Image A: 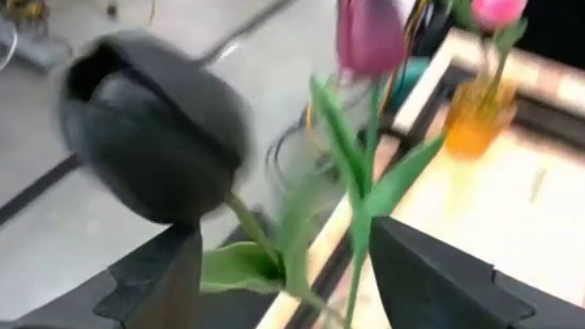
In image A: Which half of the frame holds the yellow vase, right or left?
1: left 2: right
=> 2
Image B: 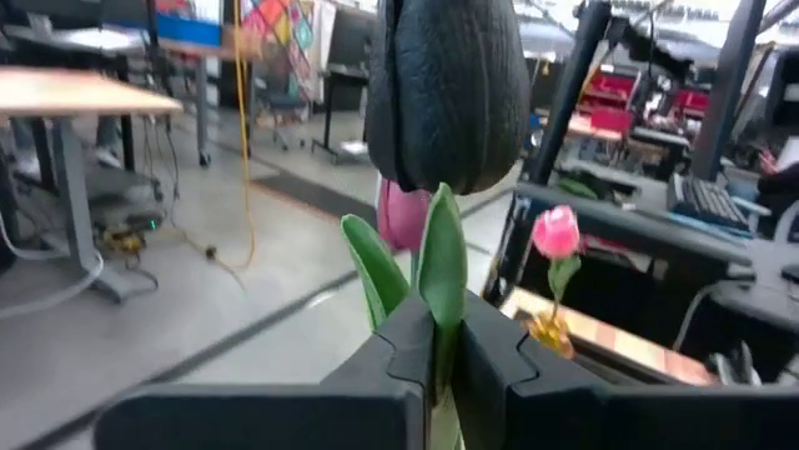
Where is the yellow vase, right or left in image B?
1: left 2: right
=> 2
